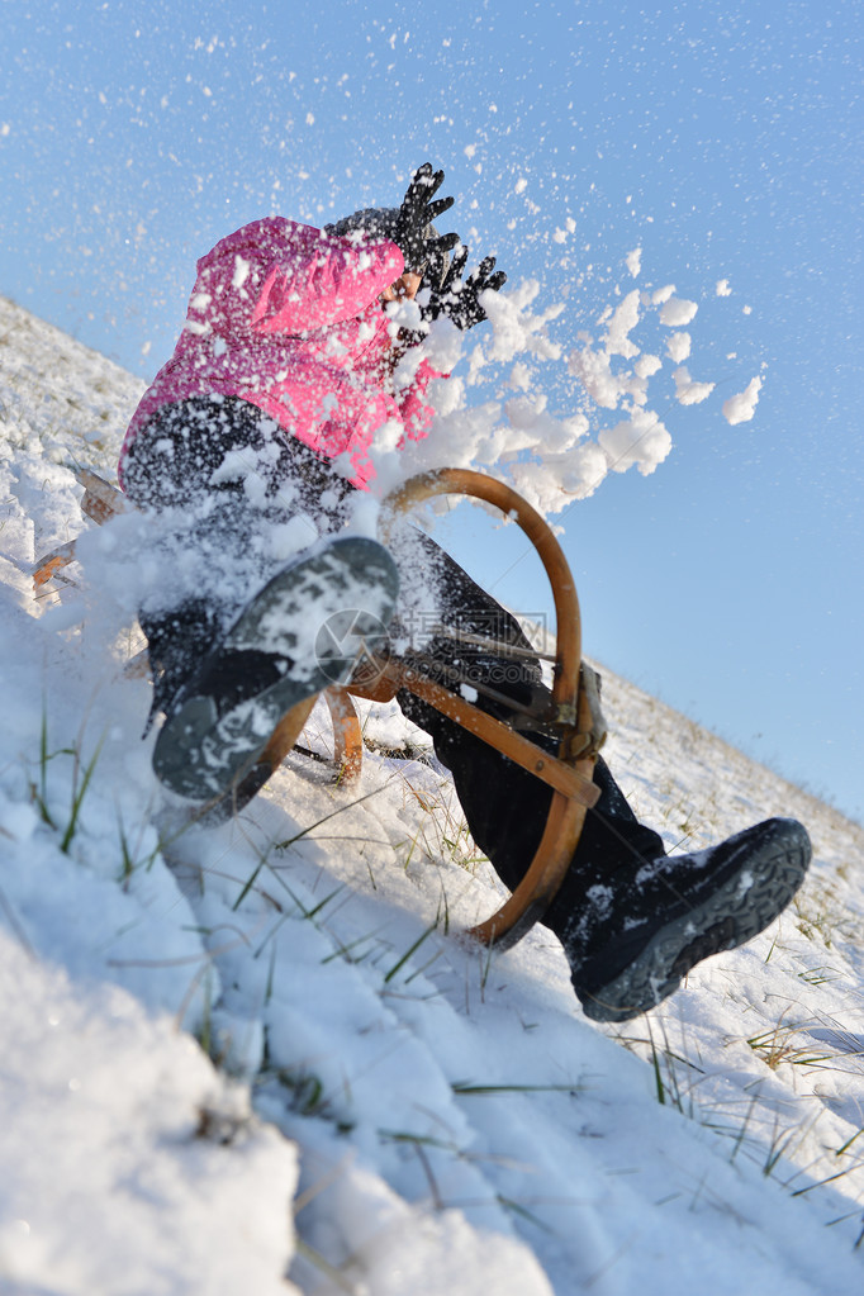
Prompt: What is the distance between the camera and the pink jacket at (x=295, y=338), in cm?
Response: About 124.7 centimeters from the camera.

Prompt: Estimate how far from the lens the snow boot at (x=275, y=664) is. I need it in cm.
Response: The camera is 72.6 centimeters from the snow boot at (x=275, y=664).

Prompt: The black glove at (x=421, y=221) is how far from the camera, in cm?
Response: Approximately 143.4 centimeters.

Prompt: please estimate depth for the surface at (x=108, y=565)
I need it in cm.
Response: 87.3 centimeters or so.

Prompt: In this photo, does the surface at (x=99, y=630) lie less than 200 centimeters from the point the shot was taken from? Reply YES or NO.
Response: YES

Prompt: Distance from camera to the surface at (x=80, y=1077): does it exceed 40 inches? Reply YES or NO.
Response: NO

